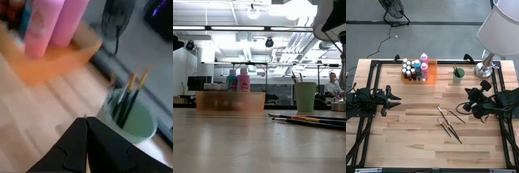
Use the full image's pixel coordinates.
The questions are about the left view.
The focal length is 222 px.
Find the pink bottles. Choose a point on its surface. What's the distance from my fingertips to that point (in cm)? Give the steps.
Where the fingertips would meet: pixel (89, 124), depth ≈ 10.9 cm
Pink bottles: pixel (53, 14), depth ≈ 38.7 cm
Ahead = object depth - fingertip depth = 38.7 - 10.9 = 27.8 cm
Right of the fingertips ≈ -3.6 cm
Down from the fingertips ≈ -14.4 cm
Distance = √(ahead² + right² + down²) = √(27.8² + (-3.6)² + (-14.4)²) = 31.5 cm
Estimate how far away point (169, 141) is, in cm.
44.9
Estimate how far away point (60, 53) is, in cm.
50.0
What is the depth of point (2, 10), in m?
0.454
